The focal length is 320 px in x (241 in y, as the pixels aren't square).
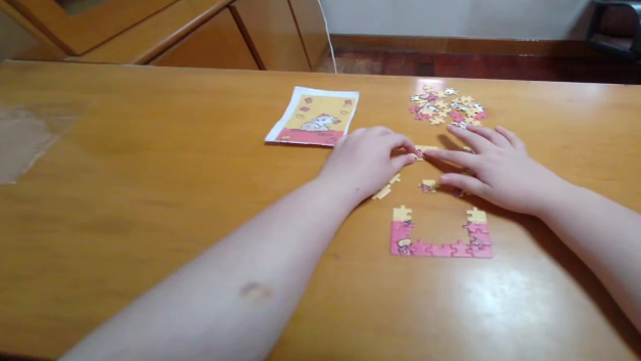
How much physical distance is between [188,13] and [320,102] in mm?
630

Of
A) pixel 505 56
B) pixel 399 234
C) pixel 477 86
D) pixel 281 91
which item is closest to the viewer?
pixel 399 234

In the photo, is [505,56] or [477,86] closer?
[477,86]

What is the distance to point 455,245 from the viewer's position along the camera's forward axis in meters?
0.34

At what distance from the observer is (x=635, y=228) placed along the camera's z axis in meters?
0.25

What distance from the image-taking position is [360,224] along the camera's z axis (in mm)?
373

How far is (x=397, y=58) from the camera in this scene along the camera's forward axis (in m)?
1.69

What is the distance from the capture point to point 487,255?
333 mm

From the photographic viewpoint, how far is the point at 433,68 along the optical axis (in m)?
1.62

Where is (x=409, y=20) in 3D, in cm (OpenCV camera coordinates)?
(47.4, -116.4, 150.3)

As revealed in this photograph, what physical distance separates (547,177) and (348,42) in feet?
6.06

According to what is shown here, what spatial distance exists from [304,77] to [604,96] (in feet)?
1.66

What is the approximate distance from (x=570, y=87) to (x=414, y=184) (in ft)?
1.19

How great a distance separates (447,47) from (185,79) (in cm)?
158.0

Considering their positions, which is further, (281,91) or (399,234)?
(281,91)

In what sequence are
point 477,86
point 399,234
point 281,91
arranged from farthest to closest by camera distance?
point 281,91 > point 477,86 > point 399,234

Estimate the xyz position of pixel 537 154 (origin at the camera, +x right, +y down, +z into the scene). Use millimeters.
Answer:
(290, -41, 390)

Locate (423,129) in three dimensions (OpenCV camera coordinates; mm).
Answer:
(145, -92, 430)

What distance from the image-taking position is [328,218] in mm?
328

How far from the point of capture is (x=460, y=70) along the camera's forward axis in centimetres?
154.1

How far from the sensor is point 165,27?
2.499 feet

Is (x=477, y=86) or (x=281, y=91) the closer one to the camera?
(x=477, y=86)

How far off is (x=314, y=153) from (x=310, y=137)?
0.03 m
